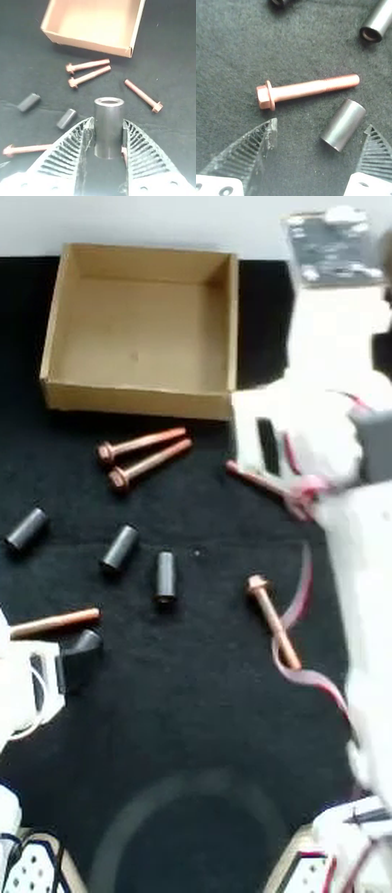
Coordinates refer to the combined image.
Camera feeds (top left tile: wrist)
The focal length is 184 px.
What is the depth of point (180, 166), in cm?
28.6
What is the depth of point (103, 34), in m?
0.331
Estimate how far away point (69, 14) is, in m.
0.344
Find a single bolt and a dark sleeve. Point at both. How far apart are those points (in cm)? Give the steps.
Single bolt: at (143, 96), depth: about 30.0 cm
Dark sleeve: at (108, 127), depth: about 12.2 cm
Difference across the image: about 5.3 cm
Depth difference = 30.0 - 12.2 = 17.8 cm
Total distance = sqrt(difference across the image^2 + depth difference^2) = sqrt(5.3^2 + 17.8^2) = 18.6 cm
